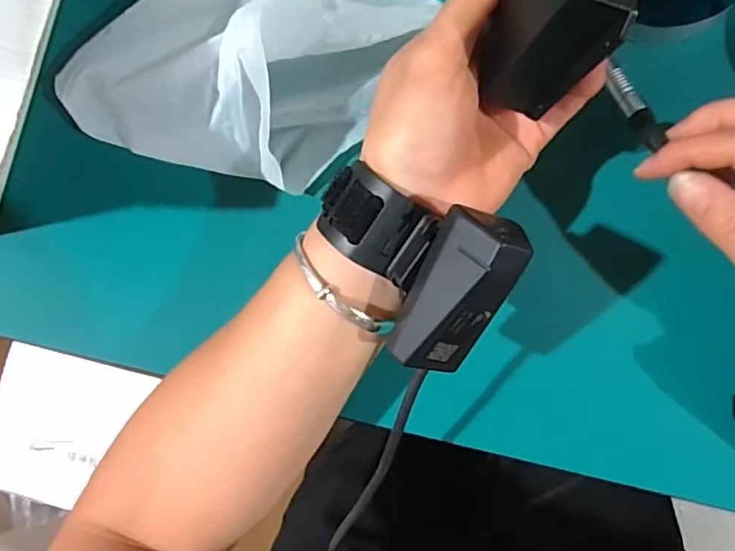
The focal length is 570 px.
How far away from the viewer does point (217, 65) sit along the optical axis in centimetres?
29.8

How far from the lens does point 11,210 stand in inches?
13.96

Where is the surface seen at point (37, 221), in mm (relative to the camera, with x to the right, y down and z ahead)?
(-201, -33, 357)

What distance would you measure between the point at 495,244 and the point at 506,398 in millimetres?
132

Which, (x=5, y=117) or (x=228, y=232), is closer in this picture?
(x=5, y=117)

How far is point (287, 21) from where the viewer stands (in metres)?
0.296

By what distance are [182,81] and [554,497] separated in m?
0.375

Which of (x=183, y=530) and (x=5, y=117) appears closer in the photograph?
(x=5, y=117)

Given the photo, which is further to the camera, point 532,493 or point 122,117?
point 532,493

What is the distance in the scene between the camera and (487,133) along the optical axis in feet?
0.872

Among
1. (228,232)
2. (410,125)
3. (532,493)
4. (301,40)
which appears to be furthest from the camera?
(532,493)

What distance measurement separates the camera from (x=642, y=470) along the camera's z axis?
0.992 feet

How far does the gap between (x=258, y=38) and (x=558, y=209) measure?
181 millimetres

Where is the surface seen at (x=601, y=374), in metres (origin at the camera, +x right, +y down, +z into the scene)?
(0.126, 0.053, 0.304)

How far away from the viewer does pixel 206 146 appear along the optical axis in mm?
311

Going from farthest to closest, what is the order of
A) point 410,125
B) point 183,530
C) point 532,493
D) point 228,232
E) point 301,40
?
point 532,493 → point 228,232 → point 301,40 → point 183,530 → point 410,125

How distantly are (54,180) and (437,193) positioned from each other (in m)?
0.248

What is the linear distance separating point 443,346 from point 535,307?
0.098 meters

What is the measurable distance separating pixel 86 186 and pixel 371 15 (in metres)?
0.198

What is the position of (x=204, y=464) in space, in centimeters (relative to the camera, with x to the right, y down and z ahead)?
(-7.4, 8.6, 26.2)

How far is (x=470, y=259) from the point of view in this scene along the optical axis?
21.2 cm

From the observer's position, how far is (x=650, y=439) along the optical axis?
0.987ft

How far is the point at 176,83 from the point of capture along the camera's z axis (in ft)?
0.996
